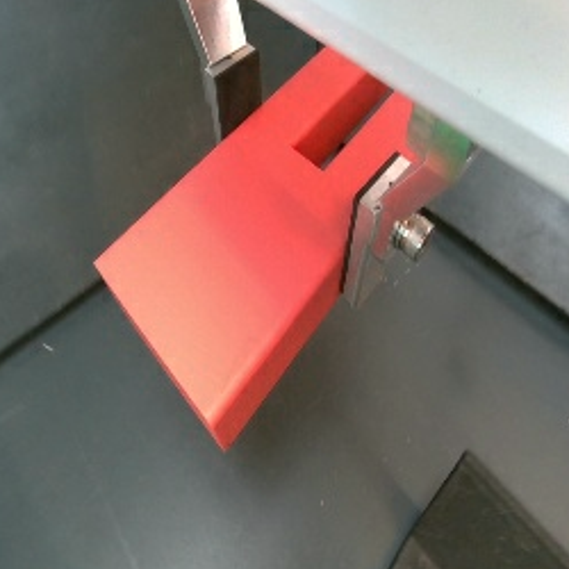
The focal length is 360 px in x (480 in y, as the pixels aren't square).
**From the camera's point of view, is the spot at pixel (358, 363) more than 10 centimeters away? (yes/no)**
yes

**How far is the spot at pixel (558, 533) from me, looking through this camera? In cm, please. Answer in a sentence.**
The camera sees the spot at pixel (558, 533) at a depth of 17.4 centimeters.

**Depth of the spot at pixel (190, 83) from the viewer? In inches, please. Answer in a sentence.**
The depth of the spot at pixel (190, 83) is 10.1 inches.

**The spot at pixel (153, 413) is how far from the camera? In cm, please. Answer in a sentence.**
The distance between the lens and the spot at pixel (153, 413) is 19.8 centimeters.

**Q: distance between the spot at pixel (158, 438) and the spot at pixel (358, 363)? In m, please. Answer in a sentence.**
In the real scene, the spot at pixel (158, 438) and the spot at pixel (358, 363) are separated by 0.119 meters, point to point.

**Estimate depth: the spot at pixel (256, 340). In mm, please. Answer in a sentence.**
The estimated depth of the spot at pixel (256, 340) from the camera is 110 millimeters.

